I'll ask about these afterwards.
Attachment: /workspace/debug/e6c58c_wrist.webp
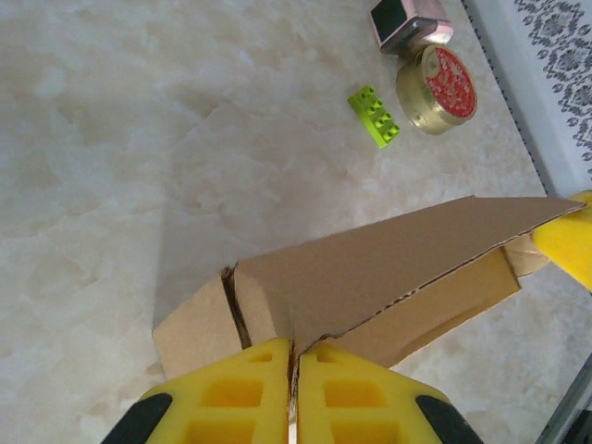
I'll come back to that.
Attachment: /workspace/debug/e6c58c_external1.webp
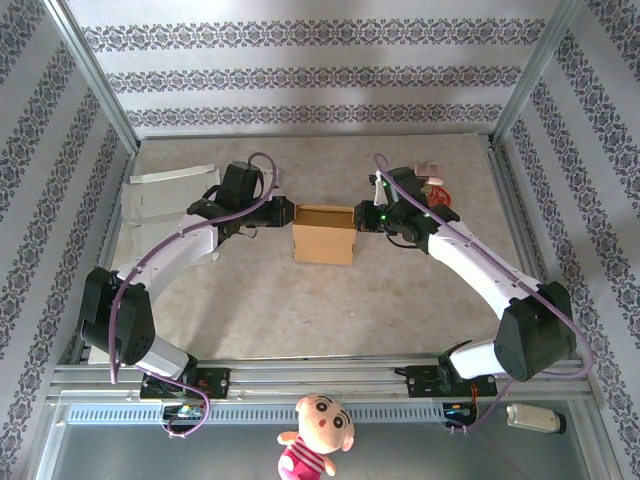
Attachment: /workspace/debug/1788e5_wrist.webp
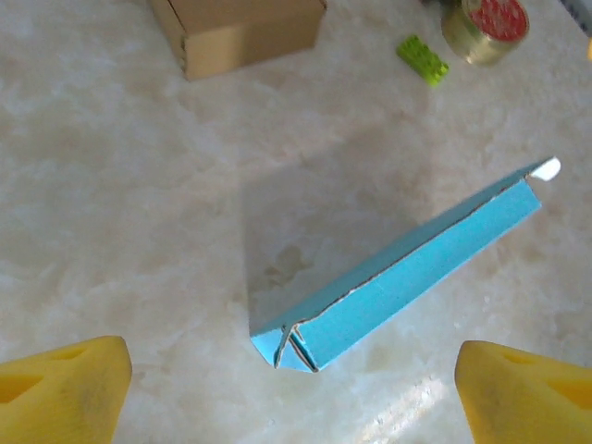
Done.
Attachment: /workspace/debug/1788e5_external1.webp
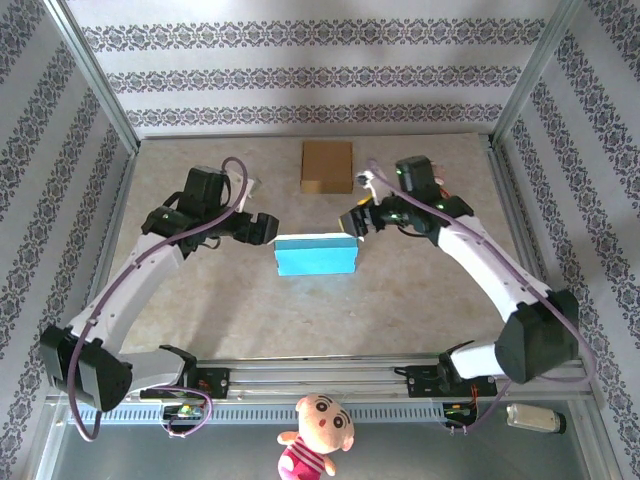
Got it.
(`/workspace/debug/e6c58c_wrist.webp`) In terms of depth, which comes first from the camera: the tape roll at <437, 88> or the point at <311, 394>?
The point at <311, 394> is in front.
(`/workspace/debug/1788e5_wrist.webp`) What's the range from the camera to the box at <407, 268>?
Maybe 20.6 cm.
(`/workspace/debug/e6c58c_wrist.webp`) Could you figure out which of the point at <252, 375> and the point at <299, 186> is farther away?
The point at <299, 186> is the more distant one.
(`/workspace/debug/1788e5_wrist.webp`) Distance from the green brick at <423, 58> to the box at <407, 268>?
Just about 32.8 cm.
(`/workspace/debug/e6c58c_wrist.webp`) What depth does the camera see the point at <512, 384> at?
About 41.1 cm from the camera.
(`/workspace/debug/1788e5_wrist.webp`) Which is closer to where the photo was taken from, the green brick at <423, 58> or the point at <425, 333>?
That would be the point at <425, 333>.
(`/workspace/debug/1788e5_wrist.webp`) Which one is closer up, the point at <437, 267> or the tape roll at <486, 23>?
The point at <437, 267> is closer to the camera.
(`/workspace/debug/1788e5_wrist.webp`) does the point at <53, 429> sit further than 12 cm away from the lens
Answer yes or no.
no
